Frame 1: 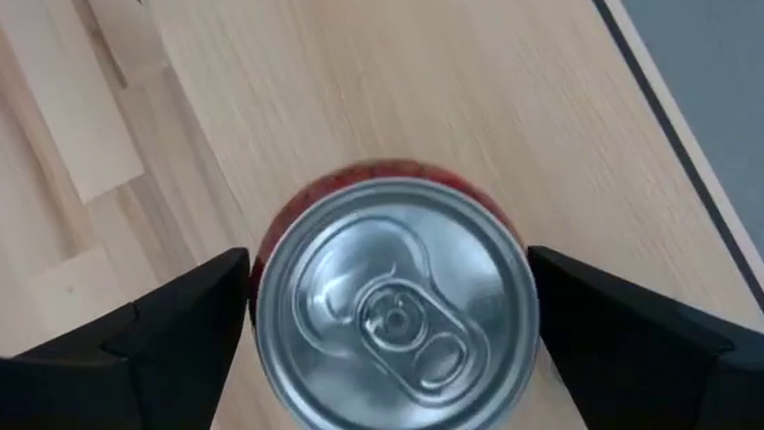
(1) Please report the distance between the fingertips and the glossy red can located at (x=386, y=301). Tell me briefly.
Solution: 2.9 cm.
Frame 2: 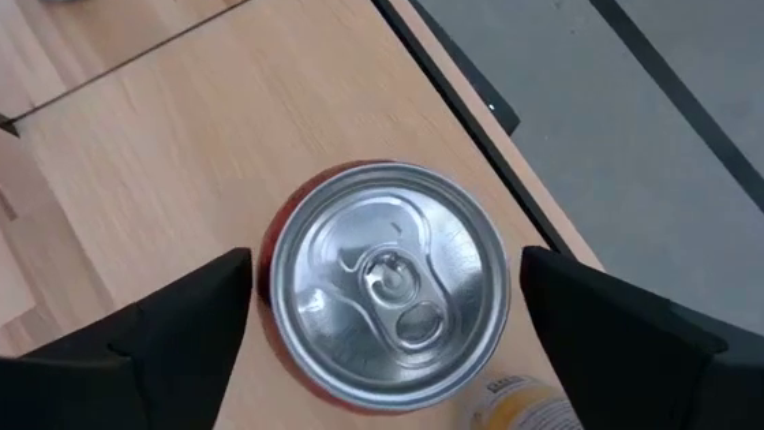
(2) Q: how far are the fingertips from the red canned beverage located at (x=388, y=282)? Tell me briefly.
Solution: It's 0.9 cm.
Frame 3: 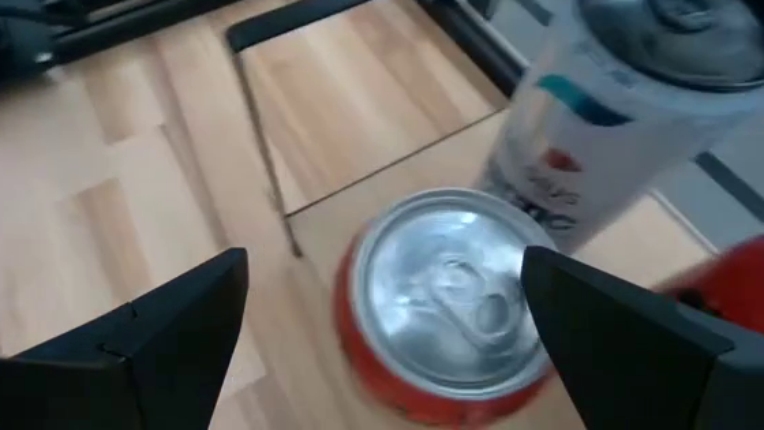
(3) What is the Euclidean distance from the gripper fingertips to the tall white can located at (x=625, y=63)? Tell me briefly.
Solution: 7.5 cm away.
